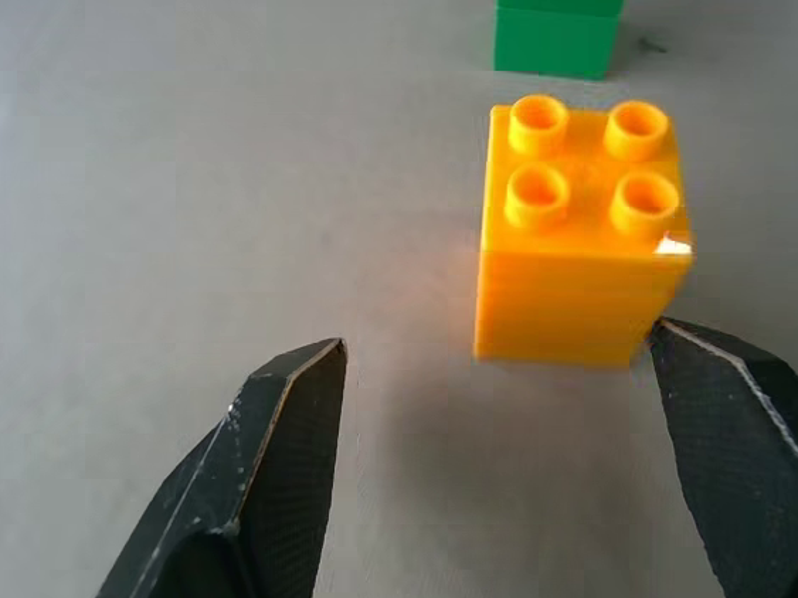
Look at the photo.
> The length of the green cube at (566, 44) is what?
Around 2.9 centimetres.
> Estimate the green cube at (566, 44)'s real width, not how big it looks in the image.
Around 1.6 centimetres.
